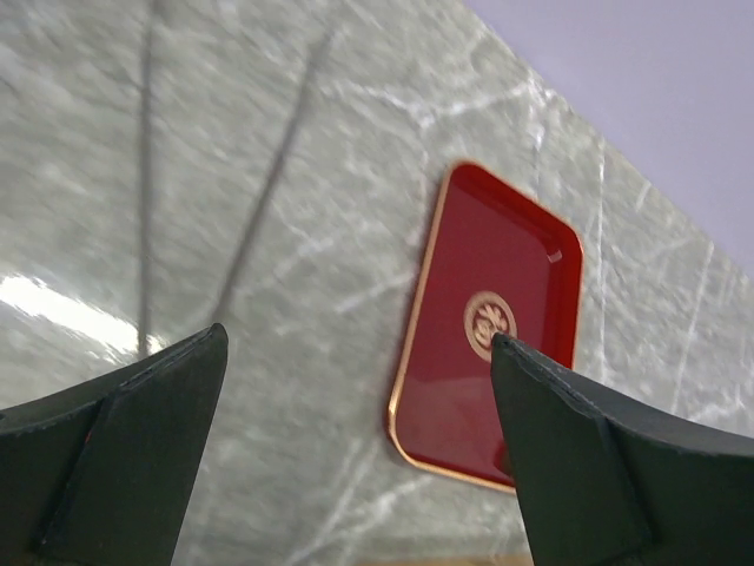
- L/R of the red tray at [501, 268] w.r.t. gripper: Right
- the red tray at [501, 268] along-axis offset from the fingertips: 18.3 cm
